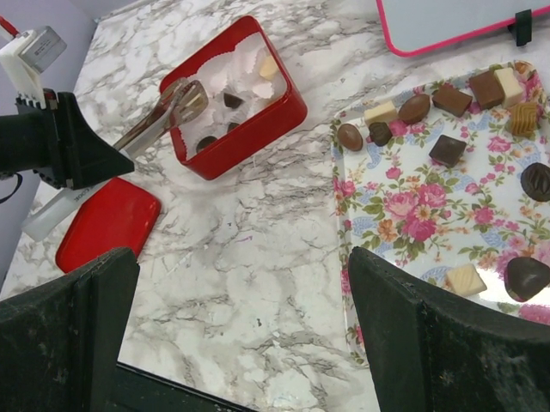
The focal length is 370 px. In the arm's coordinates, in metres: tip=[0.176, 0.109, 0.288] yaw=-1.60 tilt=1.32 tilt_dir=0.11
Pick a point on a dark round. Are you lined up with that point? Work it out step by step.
Dark round: at (539, 179)
Spot straight below the gripper: (385, 323)
Offset right in the image: about 0.154 m
Offset up in the image: about 0.114 m
Image right, in the arm's axes = (cos(yaw), sin(yaw)) = (cos(-1.60), sin(-1.60)) = (-0.029, -1.000)
Image up, in the arm's axes = (-sin(yaw), cos(yaw)) = (1.000, -0.029)
Move = offset right * image right + offset up * image up = 0.154 * (-0.029, -1.000) + 0.114 * (1.000, -0.029) = (0.110, -0.157) m
Target = tip + move = (0.176, 0.109) + (0.110, -0.157) = (0.286, -0.048) m
Length of the move = sqrt(0.110^2 + (-0.157)^2) = 0.192 m
Lined up (within 0.02 m)? 0.192 >= 0.02, so no
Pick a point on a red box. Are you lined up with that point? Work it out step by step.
Red box: at (278, 119)
Spot straight below the gripper: (385, 323)
Offset right in the image: about -0.093 m
Offset up in the image: about 0.257 m
Image right, in the arm's axes = (cos(yaw), sin(yaw)) = (cos(-1.60), sin(-1.60)) = (-0.029, -1.000)
Image up, in the arm's axes = (-sin(yaw), cos(yaw)) = (1.000, -0.029)
Move = offset right * image right + offset up * image up = -0.093 * (-0.029, -1.000) + 0.257 * (1.000, -0.029) = (0.260, 0.086) m
Target = tip + move = (0.176, 0.109) + (0.260, 0.086) = (0.436, 0.195) m
Length of the move = sqrt(0.260^2 + 0.086^2) = 0.274 m
Lined up (within 0.02 m)? 0.274 >= 0.02, so no
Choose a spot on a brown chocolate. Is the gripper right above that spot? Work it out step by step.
Brown chocolate: at (450, 100)
Spot straight below the gripper: (385, 323)
Offset right in the image: about 0.103 m
Offset up in the image: about 0.220 m
Image right, in the arm's axes = (cos(yaw), sin(yaw)) = (cos(-1.60), sin(-1.60)) = (-0.029, -1.000)
Image up, in the arm's axes = (-sin(yaw), cos(yaw)) = (1.000, -0.029)
Move = offset right * image right + offset up * image up = 0.103 * (-0.029, -1.000) + 0.220 * (1.000, -0.029) = (0.217, -0.109) m
Target = tip + move = (0.176, 0.109) + (0.217, -0.109) = (0.393, 0.000) m
Length of the move = sqrt(0.217^2 + (-0.109)^2) = 0.243 m
Lined up (within 0.02 m)? 0.243 >= 0.02, so no
